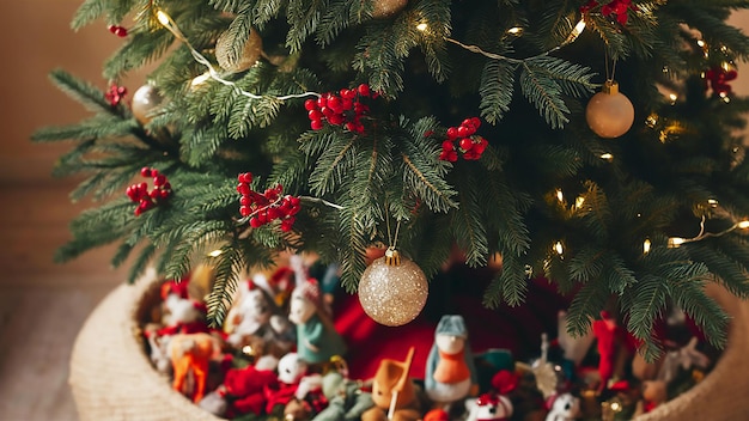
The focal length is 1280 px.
[request] Using depth, how far is the small figurine at column 450, row 364 from the red berry cluster at column 340, row 109? (in metres) Digits only.
[reply] 0.356
[request] Hey, how wide's the small figurine at column 450, row 364? (in metres) Digits only.
[reply] 0.051
[request] Find the true width of the glitter gold ornament ball at column 393, row 290. (in metres) Digits only.
[reply] 0.062
[request] closest to cam between the green fir branch at column 543, row 95 and the small figurine at column 450, row 364?
[reply] green fir branch
[request] length the small figurine at column 450, row 364 please
(in metres) Digits only.
[reply] 0.102
[request] The length of the red berry cluster at column 340, row 109 is what? (in metres) Digits only.
[reply] 0.063
